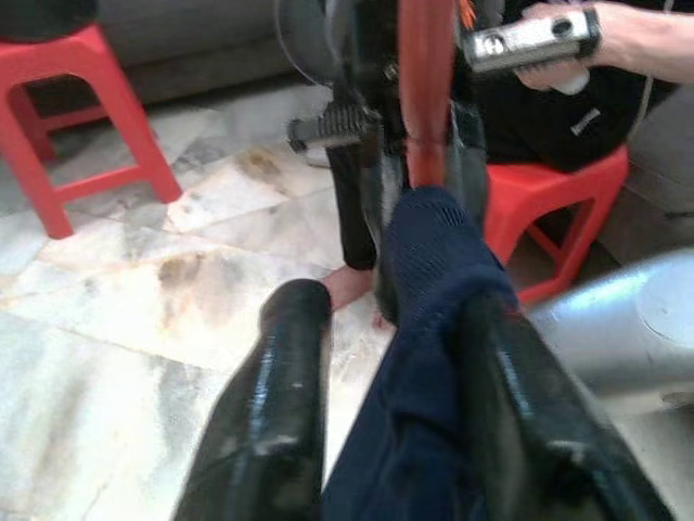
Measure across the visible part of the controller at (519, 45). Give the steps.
Physical size ≈ 4.2 cm
Edge pixels: (465, 57), (599, 30)
Size in pixels = √((599 - 465)² + (57 - 30)²) = 137 px
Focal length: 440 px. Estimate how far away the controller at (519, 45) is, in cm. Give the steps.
Depth = focal length · physical size / size in pixels = 440 · 4.2 / 137 = 13.5 cm
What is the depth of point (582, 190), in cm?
64.6
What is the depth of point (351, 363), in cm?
89.7
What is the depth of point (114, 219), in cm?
104.9
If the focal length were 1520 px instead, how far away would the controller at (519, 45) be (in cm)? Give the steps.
Depth = focal length · physical size / size in pixels = 1520 · 4.2 / 137 = 46.6 cm
